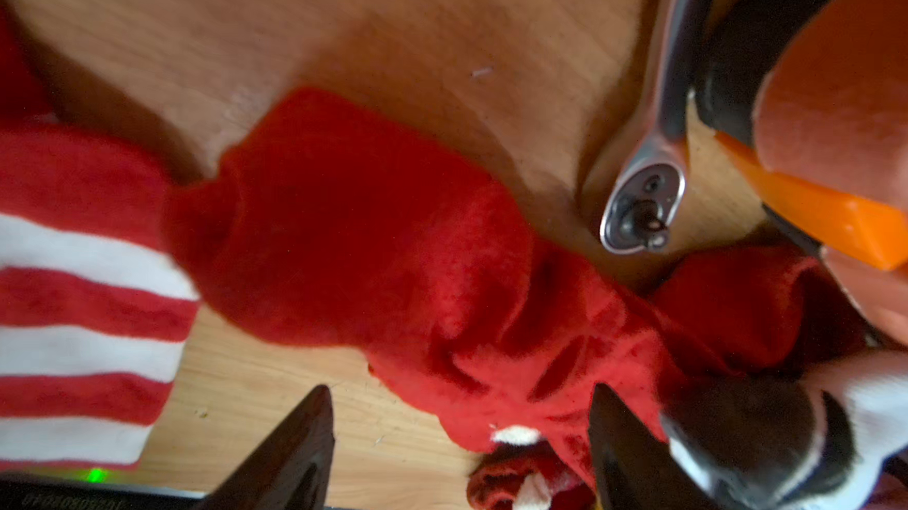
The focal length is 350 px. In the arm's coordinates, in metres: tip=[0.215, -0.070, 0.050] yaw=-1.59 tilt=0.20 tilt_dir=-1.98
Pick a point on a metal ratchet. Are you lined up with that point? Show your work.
Metal ratchet: pixel (648, 194)
Going straight down, the gripper lands at: (455, 383)
Gap right in the image ≈ 0.058 m
Gap up in the image ≈ 0.043 m
Image right, in the arm's axes = (cos(yaw), sin(yaw)) = (cos(-1.59), sin(-1.59)) = (-0.019, -1.000)
Image up, in the arm's axes = (-sin(yaw), cos(yaw)) = (1.000, -0.019)
Move = gap right × image right + gap up × image up = 0.058 × (-0.019, -1.000) + 0.043 × (1.000, -0.019) = (0.042, -0.059) m
Target = tip + move = (0.215, -0.070) + (0.042, -0.059) = (0.257, -0.129) m
Length of the move = √(0.042² + (-0.059)²) = 0.072 m
Lined up (within 0.02 m)? 0.072 ≥ 0.02, so no
